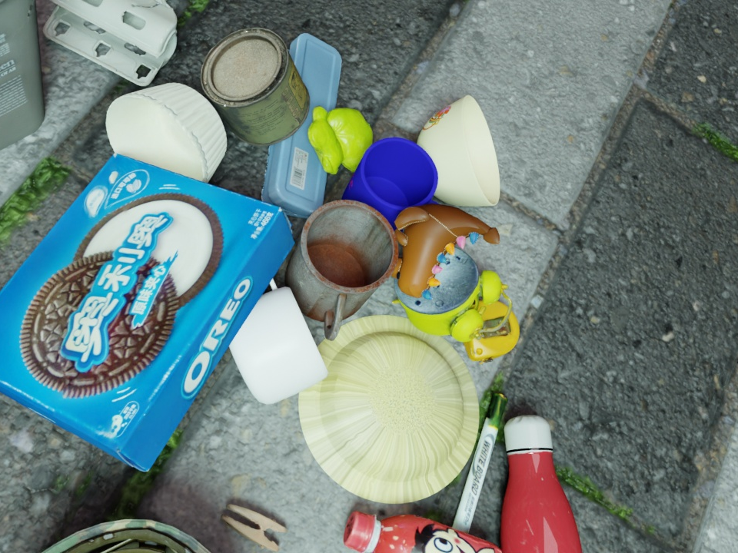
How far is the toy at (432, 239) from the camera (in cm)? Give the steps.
Opposite edges: (395, 238), (499, 238)
Physical span ≈ 9.6 cm
Apparent span = 499 - 395 = 104 px
Focal length ≈ 710 px
Depth = focal length · physical span / apparent span = 710 · 9.6 / 104 = 65.5 cm
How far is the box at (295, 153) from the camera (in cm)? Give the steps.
Opposite edges: (317, 39), (289, 215)
Physical span ≈ 19.4 cm
Apparent span = √((317 - 289)² + (215 - 39)²) = 178 px
Depth = focal length · physical span / apparent span = 710 · 19.4 / 178 = 77.4 cm
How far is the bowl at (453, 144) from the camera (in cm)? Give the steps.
Opposite edges: (457, 99), (492, 206)
Physical span ≈ 12.0 cm
Apparent span = √((492 - 457)² + (206 - 99)²) = 113 px
Depth = focal length · physical span / apparent span = 710 · 12.0 / 113 = 75.4 cm
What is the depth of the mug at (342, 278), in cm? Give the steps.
Opposite edges: (387, 220), (302, 312)
Physical span ≈ 11.9 cm
Apparent span = √((387 - 302)² + (312 - 220)²) = 125 px
Depth = focal length · physical span / apparent span = 710 · 11.9 / 125 = 67.6 cm
